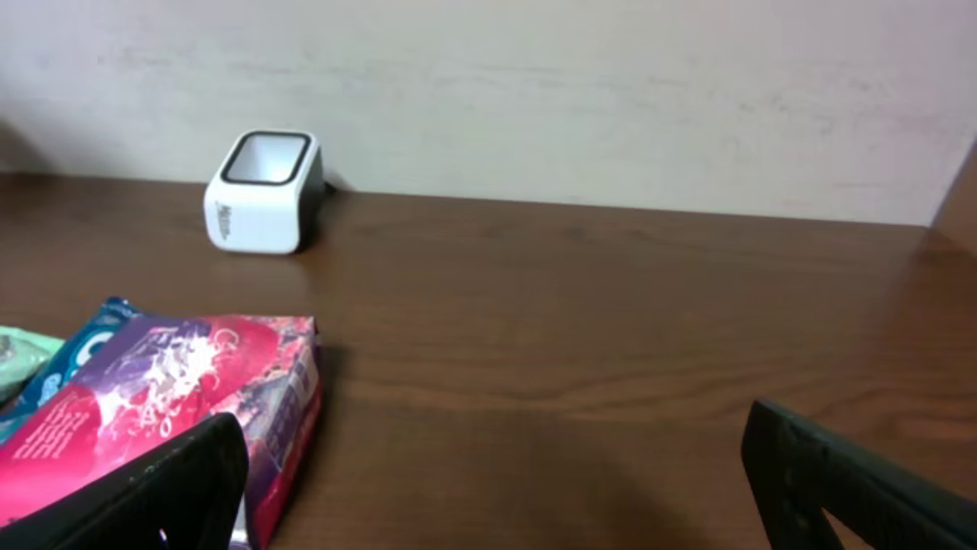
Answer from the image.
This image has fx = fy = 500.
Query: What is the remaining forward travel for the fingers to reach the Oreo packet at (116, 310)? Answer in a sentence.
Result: Along the tool axis, the Oreo packet at (116, 310) sits beyond the tool tip by 22.2 cm.
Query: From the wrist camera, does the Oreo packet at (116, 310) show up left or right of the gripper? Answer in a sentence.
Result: To line up with the Oreo packet at (116, 310), the gripper must shift left.
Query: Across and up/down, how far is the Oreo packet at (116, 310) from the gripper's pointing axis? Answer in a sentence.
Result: Aligning the claw with the Oreo packet at (116, 310) in the gripper frame takes 25.4 cm to the left and 9.3 cm down.
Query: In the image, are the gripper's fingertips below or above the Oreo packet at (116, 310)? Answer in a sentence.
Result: The gripper's fingertips appear below the Oreo packet at (116, 310) in the image.
